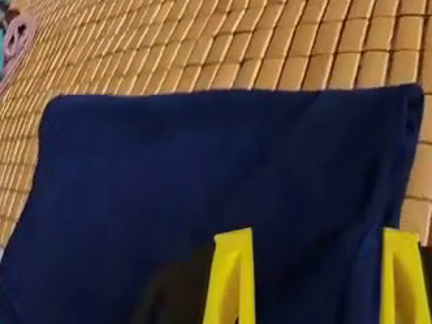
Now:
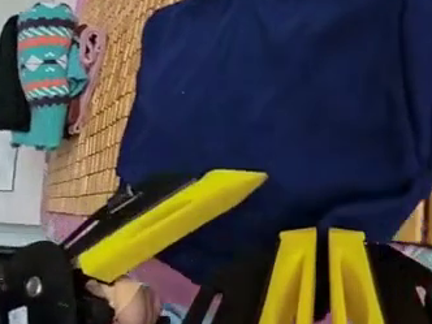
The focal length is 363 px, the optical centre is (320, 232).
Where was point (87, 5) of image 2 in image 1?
out of view
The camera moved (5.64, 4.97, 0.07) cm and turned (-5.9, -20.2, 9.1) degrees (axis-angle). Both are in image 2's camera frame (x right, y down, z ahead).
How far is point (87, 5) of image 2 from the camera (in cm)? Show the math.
Match in image 1: out of view, so can't triangulate
Depth by eye ~ 90.1 cm
